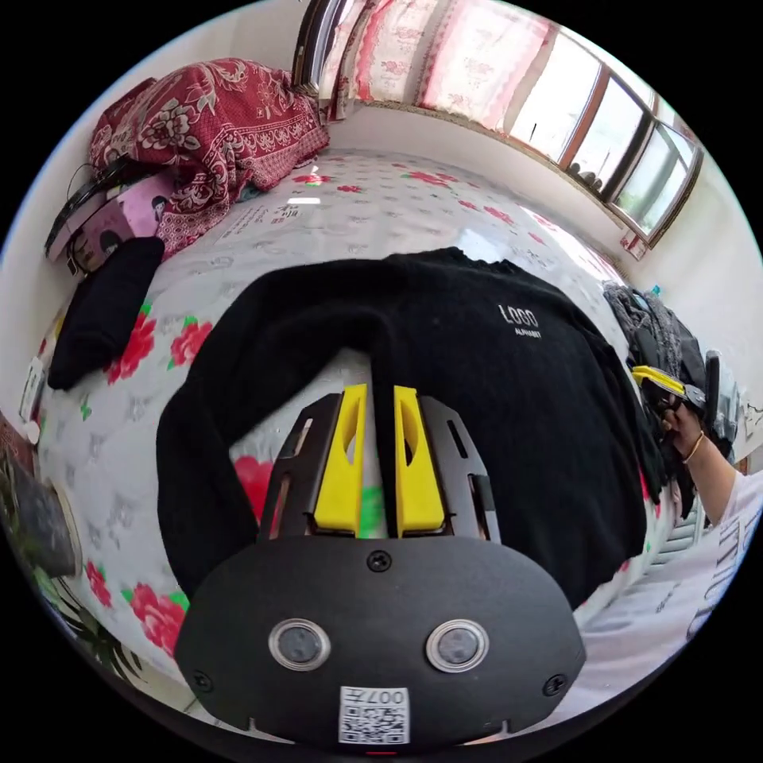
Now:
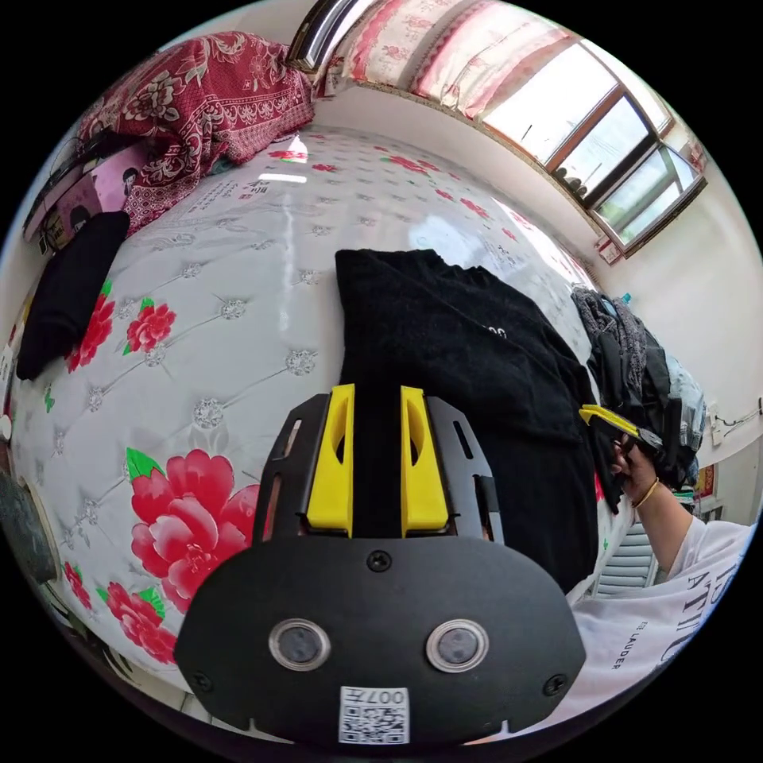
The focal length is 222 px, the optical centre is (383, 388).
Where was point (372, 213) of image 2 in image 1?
[402, 228]
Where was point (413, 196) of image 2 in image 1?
[439, 209]
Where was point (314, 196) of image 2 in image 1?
[344, 216]
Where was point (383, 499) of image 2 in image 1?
hidden
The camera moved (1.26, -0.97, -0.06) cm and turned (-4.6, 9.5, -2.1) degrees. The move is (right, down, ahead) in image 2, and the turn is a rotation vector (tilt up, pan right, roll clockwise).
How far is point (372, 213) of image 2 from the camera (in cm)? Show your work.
Match in image 1: (402, 228)
Lens distortion: too large to triangulate
Estimated depth ~ 42.8 cm
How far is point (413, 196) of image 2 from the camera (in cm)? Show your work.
Match in image 1: (439, 209)
Lens distortion: too large to triangulate
Estimated depth ~ 55.2 cm
